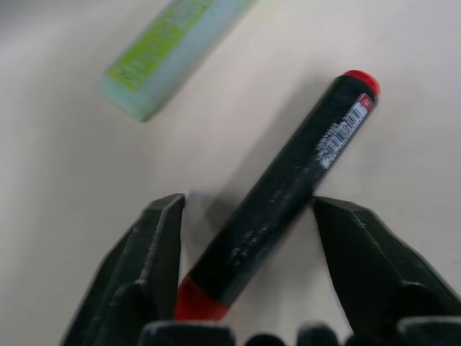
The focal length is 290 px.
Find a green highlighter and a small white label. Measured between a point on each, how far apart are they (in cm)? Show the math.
Green highlighter: at (151, 68), depth ~ 12.3 cm
Small white label: at (333, 140), depth ~ 10.7 cm
Difference across the image ~ 8.0 cm
Depth difference = 12.3 - 10.7 = 1.6 cm
Straight-line distance = sqrt(difference across the image**2 + depth difference**2) = sqrt(8.0**2 + 1.6**2) = 8.2 cm
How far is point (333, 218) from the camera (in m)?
0.087
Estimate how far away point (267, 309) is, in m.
0.102
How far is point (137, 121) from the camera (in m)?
0.132
